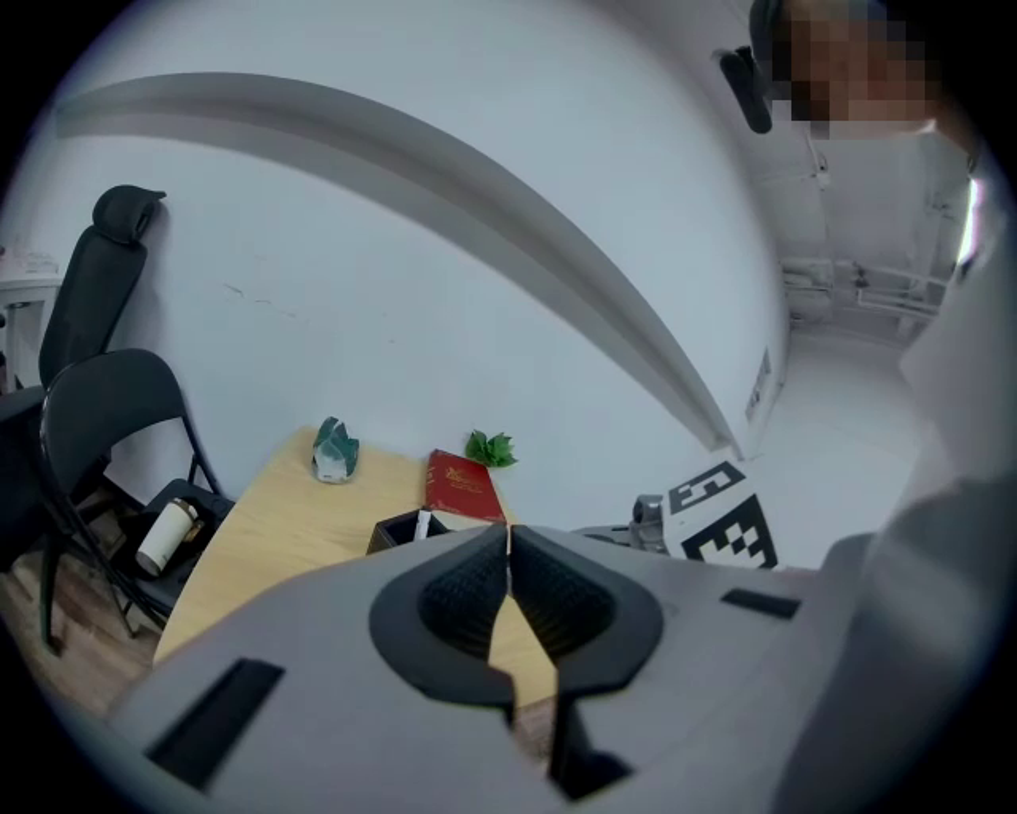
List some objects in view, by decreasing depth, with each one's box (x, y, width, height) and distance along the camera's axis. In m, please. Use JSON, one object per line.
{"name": "red book", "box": [424, 450, 81, 73], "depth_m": 0.583}
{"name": "black box", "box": [367, 512, 81, 43], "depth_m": 0.286}

